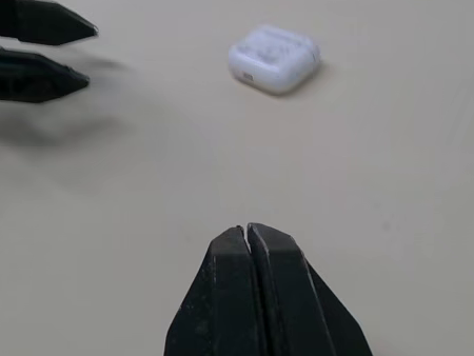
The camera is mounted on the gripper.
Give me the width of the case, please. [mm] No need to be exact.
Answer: approx. 55 mm
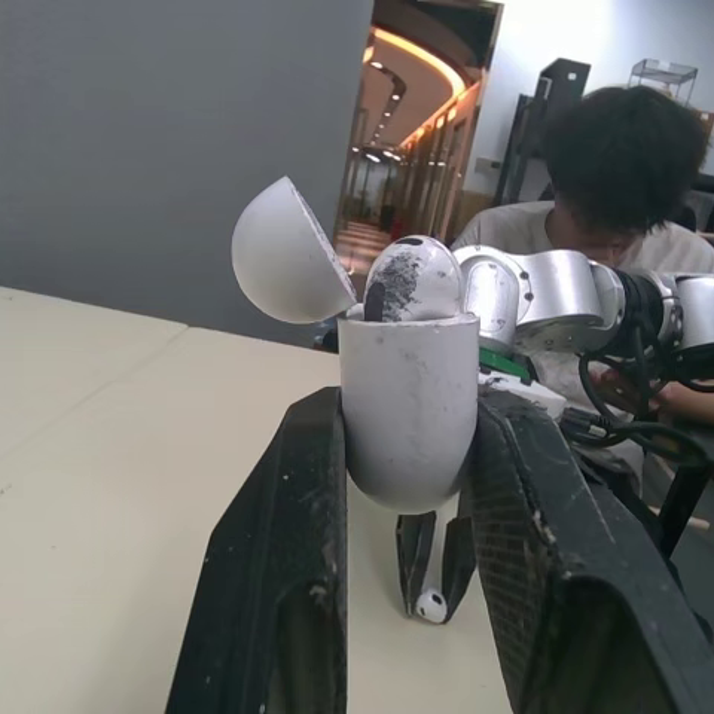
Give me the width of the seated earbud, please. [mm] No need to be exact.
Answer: approx. 14 mm
